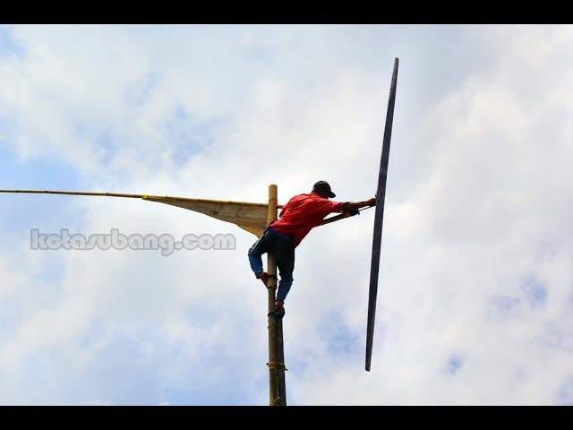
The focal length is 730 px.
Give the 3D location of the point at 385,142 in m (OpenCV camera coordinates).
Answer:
(1.39, -1.01, 10.29)

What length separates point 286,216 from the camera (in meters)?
10.9

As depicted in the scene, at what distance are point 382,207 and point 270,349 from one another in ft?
8.16

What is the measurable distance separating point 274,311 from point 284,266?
727 millimetres

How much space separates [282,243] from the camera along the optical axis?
1072cm

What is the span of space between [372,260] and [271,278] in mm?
1586

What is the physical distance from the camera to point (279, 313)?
10.3m

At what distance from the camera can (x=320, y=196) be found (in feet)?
37.0

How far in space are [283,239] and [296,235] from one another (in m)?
0.21

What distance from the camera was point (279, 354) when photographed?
1005 cm

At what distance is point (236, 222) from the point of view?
11.4 meters

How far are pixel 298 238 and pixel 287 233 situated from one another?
19cm

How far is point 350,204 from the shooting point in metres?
10.7

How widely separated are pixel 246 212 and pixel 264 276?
3.87 ft

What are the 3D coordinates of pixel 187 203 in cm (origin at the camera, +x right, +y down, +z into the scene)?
(-153, -17, 1134)

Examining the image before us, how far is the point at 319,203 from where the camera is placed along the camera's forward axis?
10.8 metres

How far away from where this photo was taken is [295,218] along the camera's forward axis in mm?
10812

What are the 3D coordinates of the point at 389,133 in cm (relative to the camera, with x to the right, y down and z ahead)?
(145, -115, 1030)
